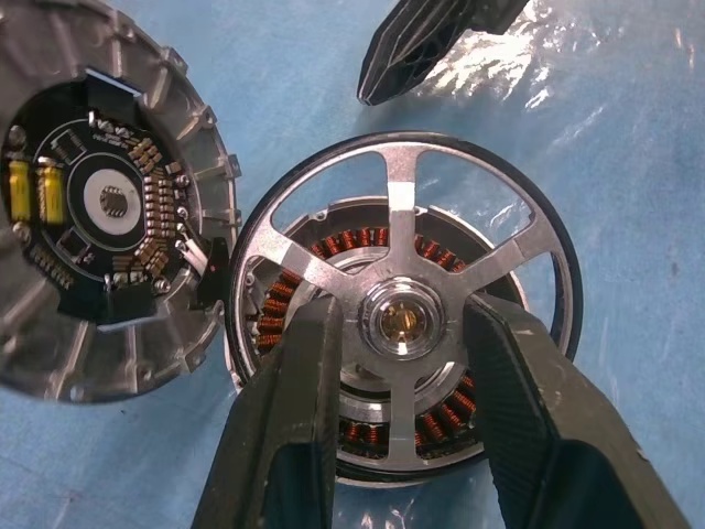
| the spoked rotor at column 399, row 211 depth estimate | 100 millimetres |
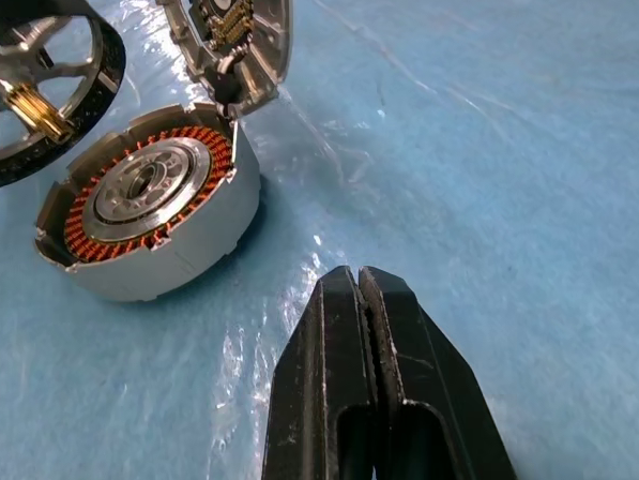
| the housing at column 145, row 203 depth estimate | 166 millimetres |
